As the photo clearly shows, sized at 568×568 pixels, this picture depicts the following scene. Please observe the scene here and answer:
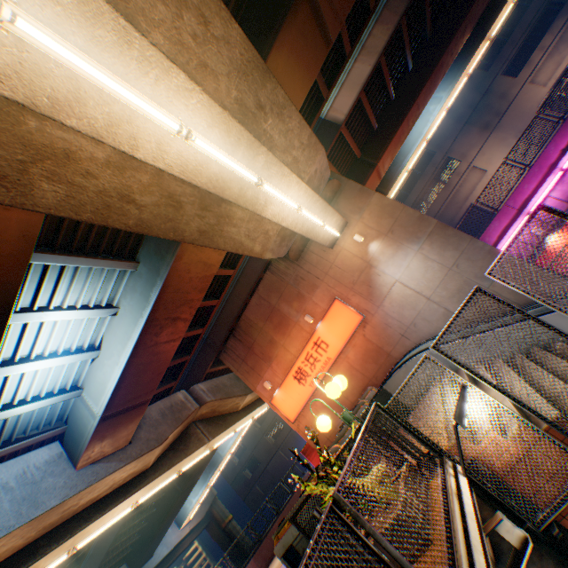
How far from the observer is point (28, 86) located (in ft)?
10.5

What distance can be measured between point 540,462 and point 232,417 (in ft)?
56.1

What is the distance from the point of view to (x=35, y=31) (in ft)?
9.66

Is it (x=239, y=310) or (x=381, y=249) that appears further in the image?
(x=239, y=310)

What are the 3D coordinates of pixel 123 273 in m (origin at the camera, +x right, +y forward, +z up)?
(-5.21, 9.24, 0.33)

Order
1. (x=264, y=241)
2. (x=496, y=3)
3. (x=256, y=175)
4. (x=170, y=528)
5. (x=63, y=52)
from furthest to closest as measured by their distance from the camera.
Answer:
(x=170, y=528)
(x=496, y=3)
(x=264, y=241)
(x=256, y=175)
(x=63, y=52)

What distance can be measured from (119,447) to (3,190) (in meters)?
11.6

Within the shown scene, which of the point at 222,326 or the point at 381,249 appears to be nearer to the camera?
the point at 381,249

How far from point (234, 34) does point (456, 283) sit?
11.4 m

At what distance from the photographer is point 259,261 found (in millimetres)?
16109

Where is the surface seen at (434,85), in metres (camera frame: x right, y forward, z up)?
(8.89, 16.78, 11.72)

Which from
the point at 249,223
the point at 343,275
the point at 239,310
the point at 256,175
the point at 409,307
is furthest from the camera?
the point at 239,310

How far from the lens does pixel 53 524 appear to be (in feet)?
31.4

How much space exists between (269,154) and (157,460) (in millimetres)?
14453

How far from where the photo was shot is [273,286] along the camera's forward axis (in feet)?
51.1

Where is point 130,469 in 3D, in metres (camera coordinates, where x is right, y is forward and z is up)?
(-6.35, 11.72, -7.67)

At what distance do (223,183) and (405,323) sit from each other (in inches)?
396

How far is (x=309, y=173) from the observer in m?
9.90

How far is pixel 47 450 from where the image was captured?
33.8 ft

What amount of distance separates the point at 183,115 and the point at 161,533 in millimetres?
33539

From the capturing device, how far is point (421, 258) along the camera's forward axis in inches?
488

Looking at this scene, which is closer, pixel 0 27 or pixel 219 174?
pixel 0 27

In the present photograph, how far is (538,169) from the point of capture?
553 inches
